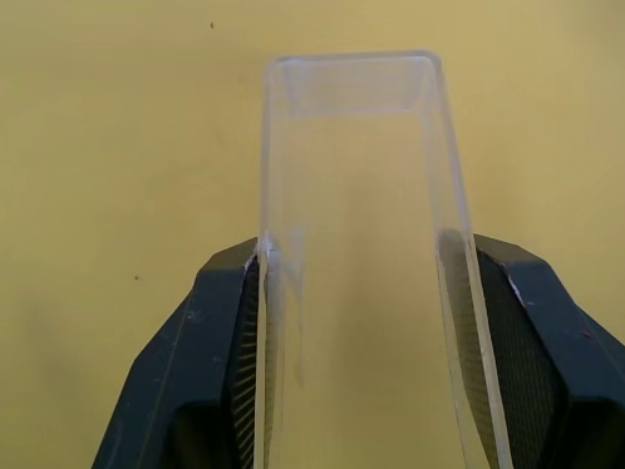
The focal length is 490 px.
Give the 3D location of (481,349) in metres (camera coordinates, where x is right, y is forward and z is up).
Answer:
(0.027, 0.079, -0.018)

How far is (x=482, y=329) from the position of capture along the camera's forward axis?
79mm

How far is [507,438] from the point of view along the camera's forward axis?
0.233 feet

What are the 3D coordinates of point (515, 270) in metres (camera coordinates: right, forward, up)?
(0.030, 0.074, -0.005)

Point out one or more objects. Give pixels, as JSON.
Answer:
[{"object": "clear cover", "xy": [354, 159]}]

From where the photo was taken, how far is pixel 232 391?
0.062 m

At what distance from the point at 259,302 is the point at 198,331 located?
0.049 feet

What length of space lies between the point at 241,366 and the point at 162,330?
0.039 ft

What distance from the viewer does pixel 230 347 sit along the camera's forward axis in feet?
0.215

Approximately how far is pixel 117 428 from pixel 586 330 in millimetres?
60

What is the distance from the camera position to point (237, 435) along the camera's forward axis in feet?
0.211

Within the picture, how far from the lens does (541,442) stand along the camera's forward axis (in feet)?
0.210

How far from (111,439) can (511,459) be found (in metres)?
0.053

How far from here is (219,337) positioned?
0.066m

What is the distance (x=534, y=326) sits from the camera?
66mm
